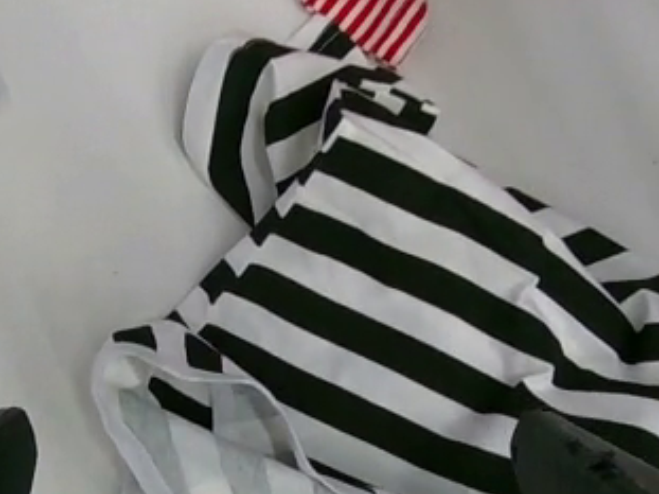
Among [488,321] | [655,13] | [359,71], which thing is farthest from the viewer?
[655,13]

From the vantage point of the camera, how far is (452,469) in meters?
0.403

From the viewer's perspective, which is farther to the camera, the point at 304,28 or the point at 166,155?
the point at 304,28

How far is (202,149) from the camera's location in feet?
1.419

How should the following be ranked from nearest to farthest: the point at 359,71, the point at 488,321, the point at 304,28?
the point at 488,321 < the point at 359,71 < the point at 304,28

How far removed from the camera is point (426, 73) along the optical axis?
499 mm

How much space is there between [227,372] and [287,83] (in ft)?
0.483

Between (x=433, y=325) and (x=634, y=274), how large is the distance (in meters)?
0.125

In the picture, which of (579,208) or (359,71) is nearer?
(359,71)

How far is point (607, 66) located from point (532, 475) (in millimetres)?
441

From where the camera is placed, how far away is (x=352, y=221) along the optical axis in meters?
0.404

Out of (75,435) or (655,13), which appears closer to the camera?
(75,435)

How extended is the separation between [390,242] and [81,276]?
0.507 ft

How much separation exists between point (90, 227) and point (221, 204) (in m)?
0.069

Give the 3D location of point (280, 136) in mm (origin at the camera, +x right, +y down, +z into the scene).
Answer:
(-25, -55, 428)

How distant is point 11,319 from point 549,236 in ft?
0.891

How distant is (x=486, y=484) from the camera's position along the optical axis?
39.2 cm

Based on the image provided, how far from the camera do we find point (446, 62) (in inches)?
19.86

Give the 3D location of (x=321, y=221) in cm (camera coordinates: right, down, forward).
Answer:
(-0.4, -1.2, 40.1)

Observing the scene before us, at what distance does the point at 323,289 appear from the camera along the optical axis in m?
0.413

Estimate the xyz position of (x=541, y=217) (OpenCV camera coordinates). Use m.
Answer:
(0.116, -0.015, 0.462)

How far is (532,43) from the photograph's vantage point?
526 mm

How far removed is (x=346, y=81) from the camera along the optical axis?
438 mm
